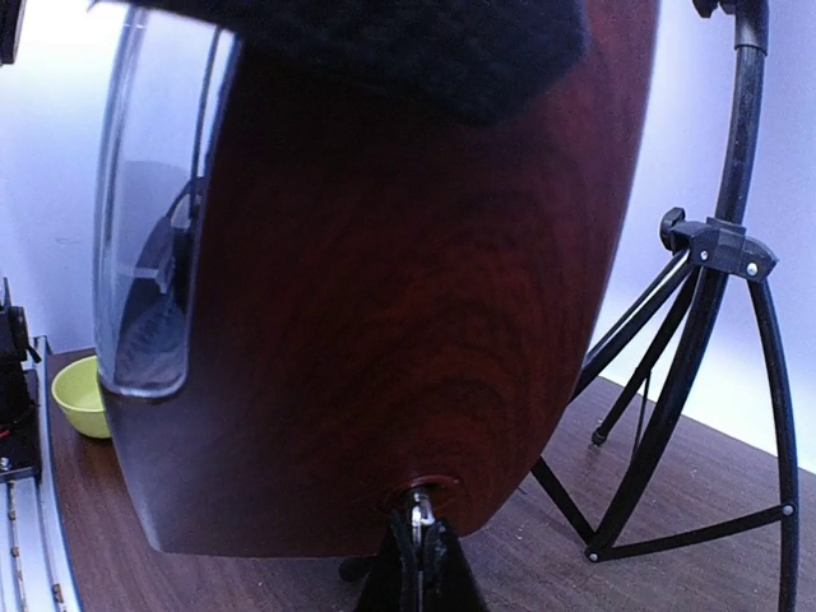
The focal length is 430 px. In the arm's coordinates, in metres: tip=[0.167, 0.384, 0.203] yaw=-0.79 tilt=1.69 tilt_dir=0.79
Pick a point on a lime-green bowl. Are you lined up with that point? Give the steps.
Lime-green bowl: pixel (74, 388)
Spot straight below the gripper: (421, 534)
Offset right in the picture ≈ -0.344 m
Offset up in the picture ≈ 0.234 m
Picture right, in the arm's axes = (cos(yaw), sin(yaw)) = (cos(-0.79), sin(-0.79)) = (0.704, -0.710)
Picture up, in the arm's axes = (-sin(yaw), cos(yaw)) = (0.710, 0.704)
Move = offset right × picture right + offset up × picture up = -0.344 × (0.704, -0.710) + 0.234 × (0.710, 0.704) = (-0.076, 0.409) m
Goal = tip + move = (0.167, 0.384) + (-0.076, 0.409) = (0.091, 0.793) m
Distance to move = √((-0.076)² + 0.409²) = 0.416 m
Lined up (within 0.02 m)? 0.416 ≥ 0.02, so no
